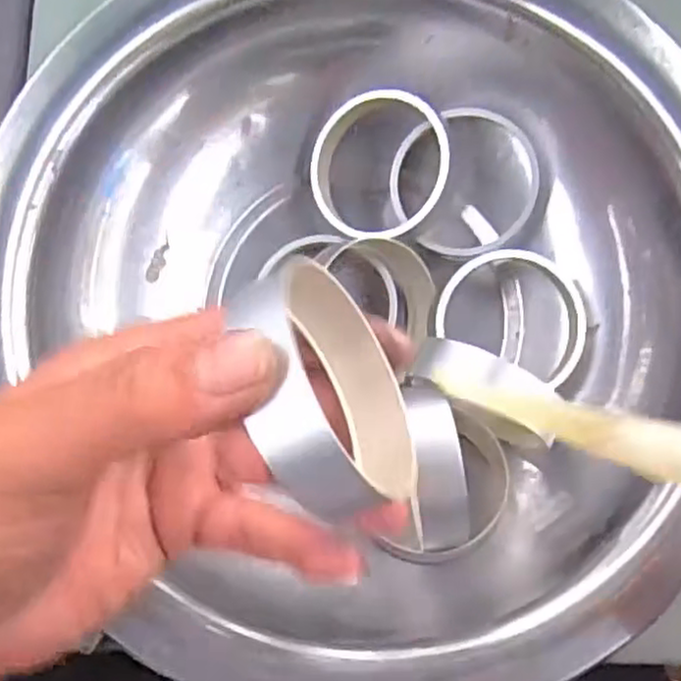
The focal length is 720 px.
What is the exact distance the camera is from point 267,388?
0.514 ft

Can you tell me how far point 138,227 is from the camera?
0.948ft

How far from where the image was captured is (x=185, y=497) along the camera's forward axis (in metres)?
0.22

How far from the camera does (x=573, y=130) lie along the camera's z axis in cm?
30.5

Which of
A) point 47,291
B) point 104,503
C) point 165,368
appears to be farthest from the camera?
point 47,291

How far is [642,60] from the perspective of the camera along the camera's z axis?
29.7 centimetres

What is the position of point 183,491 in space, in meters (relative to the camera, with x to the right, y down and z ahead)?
(-0.048, 0.046, 0.219)

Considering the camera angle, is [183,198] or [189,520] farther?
[183,198]

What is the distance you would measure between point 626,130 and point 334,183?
0.13 metres

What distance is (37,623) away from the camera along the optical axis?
7.70 inches

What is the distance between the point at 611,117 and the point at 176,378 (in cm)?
22.7

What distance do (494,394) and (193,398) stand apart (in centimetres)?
16.0

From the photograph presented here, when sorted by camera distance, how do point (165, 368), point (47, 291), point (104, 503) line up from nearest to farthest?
point (165, 368) → point (104, 503) → point (47, 291)

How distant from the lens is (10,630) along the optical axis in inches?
7.40

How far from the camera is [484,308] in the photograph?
34.0 cm

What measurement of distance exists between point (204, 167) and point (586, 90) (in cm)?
16.2

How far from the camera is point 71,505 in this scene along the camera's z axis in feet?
0.54

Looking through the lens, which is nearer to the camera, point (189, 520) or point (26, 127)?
point (189, 520)

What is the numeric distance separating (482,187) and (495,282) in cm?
4.5

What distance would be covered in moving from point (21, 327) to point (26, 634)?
0.421ft

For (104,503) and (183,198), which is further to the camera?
(183,198)

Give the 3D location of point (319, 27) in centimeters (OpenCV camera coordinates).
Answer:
(-0.9, -13.4, 30.9)

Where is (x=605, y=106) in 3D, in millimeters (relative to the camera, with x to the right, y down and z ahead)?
(109, -96, 296)
